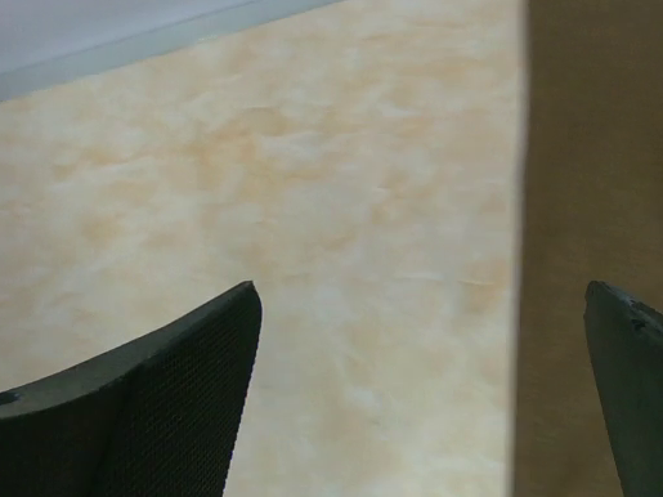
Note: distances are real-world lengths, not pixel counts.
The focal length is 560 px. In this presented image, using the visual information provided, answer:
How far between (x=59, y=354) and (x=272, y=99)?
0.22 meters

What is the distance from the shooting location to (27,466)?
0.229 feet

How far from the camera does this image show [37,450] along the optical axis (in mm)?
71

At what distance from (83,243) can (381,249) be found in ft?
0.66

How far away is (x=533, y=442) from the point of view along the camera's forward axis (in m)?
0.36

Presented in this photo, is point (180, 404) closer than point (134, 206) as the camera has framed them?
Yes

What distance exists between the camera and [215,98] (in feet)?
1.40

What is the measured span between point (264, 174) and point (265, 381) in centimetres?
14.3

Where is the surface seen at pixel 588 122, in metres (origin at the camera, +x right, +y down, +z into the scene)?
(0.199, -0.097, 0.402)

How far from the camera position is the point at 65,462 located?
0.08m

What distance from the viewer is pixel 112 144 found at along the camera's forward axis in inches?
16.60

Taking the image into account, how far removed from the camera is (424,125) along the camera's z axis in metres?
0.41

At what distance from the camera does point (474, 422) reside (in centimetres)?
36.2

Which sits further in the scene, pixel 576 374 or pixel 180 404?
pixel 576 374

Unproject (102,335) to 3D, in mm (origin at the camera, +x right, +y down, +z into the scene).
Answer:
(-146, 56, 391)

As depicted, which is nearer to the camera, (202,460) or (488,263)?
(202,460)

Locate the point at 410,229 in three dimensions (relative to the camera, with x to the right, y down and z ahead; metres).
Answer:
(0.057, -0.013, 0.393)

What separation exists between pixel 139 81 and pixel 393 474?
1.084 ft

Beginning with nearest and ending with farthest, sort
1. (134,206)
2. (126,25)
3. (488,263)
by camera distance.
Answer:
(488,263), (134,206), (126,25)

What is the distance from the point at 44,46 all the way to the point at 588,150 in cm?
41.1

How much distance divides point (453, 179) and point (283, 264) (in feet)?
0.45

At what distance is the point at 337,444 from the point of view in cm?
36.6

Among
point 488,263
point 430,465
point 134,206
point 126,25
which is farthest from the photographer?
point 126,25
